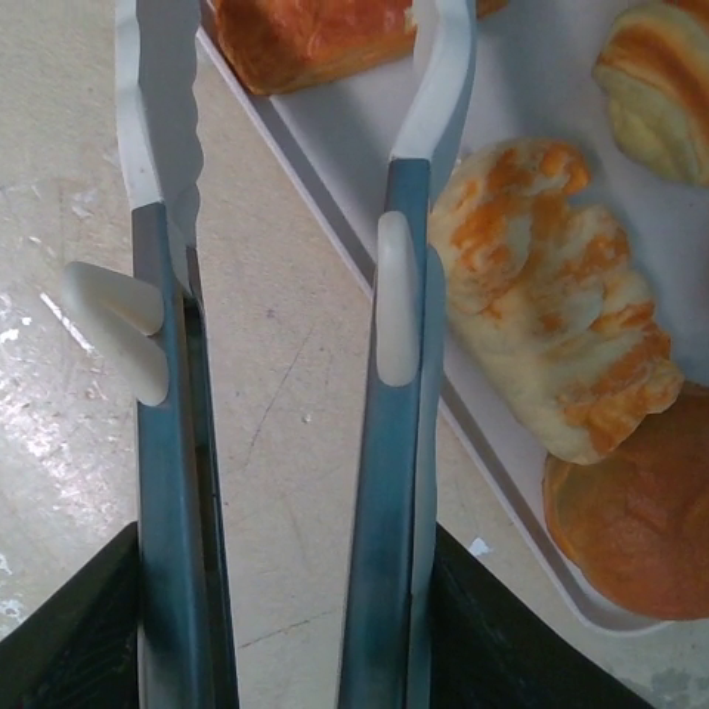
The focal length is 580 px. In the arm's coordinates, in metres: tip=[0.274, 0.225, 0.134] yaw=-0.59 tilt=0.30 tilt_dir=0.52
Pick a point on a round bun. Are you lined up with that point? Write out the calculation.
Round bun: at (662, 516)
Where the gripper would land: (236, 366)
Error right in the image ≈ 0.143 m
Error up in the image ≈ -0.048 m
Image right, in the arm's axes = (cos(yaw), sin(yaw)) = (cos(-0.59), sin(-0.59)) = (0.831, -0.556)
Image up, in the arm's axes = (-sin(yaw), cos(yaw)) = (0.556, 0.831)
Move = error right × image right + error up × image up = 0.143 × (0.831, -0.556) + (-0.048) × (0.556, 0.831) = (0.092, -0.119) m
Goal = tip + move = (0.274, 0.225) + (0.092, -0.119) = (0.366, 0.106) m
Distance to move = √(0.092² + (-0.119)²) = 0.150 m
Lined up (within 0.02 m)? 0.150 ≥ 0.02, so no
